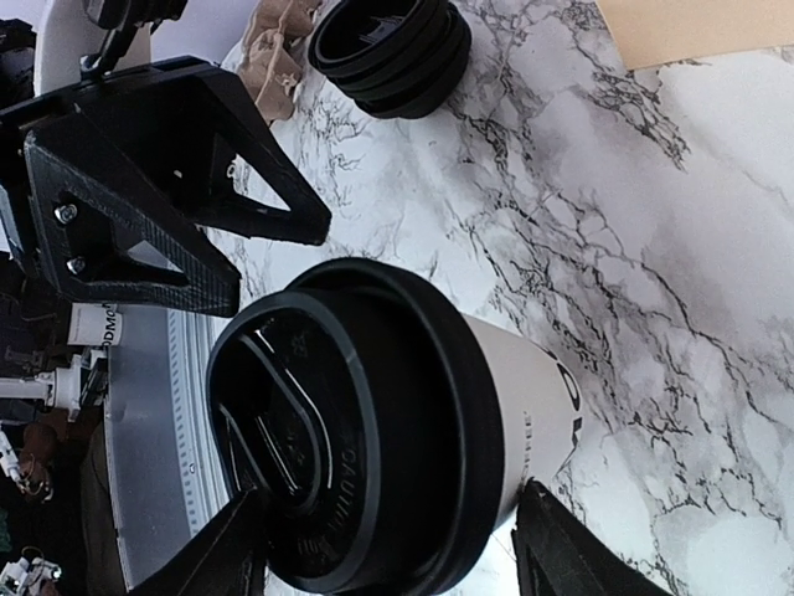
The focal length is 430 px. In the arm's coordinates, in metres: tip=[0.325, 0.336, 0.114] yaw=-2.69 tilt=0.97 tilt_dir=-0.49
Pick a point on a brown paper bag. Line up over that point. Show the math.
Brown paper bag: at (654, 31)
Where the gripper would land: (391, 511)
Offset right in the picture ≈ 0.092 m
Offset up in the picture ≈ 0.171 m
Picture right, in the arm's axes = (cos(yaw), sin(yaw)) = (cos(-2.69), sin(-2.69)) = (-0.900, -0.436)
Picture up, in the arm's axes = (-sin(yaw), cos(yaw)) = (0.436, -0.900)
Move = offset right * picture right + offset up * picture up = 0.092 * (-0.900, -0.436) + 0.171 * (0.436, -0.900) = (-0.008, -0.194) m
Goal = tip + move = (0.325, 0.336) + (-0.008, -0.194) = (0.317, 0.142) m
Length of the move = sqrt((-0.008)^2 + (-0.194)^2) = 0.194 m
Already lined up (within 0.02 m)? 0.194 >= 0.02, so no
